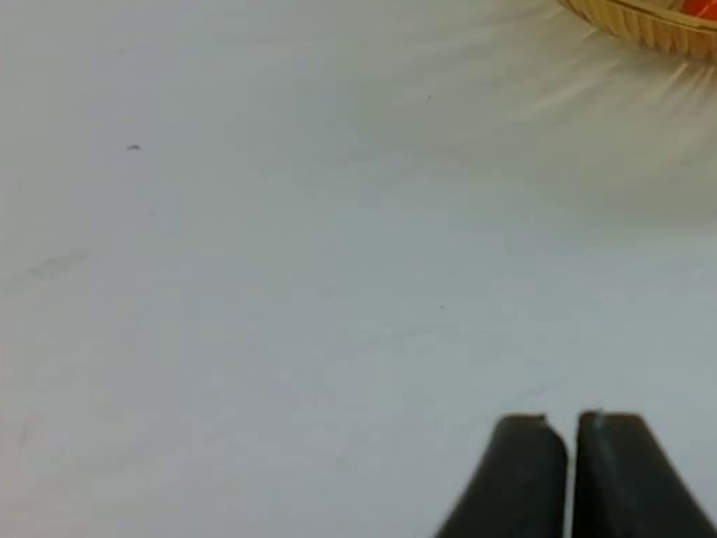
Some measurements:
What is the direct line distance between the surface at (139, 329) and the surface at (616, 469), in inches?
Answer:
approx. 9.2 in
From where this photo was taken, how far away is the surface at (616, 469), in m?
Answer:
approx. 0.101 m
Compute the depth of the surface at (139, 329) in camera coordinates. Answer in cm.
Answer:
approx. 32.3 cm
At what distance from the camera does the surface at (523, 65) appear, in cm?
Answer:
approx. 37.2 cm
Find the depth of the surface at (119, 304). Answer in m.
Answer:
approx. 0.330 m
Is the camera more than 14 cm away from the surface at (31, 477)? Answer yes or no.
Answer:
yes
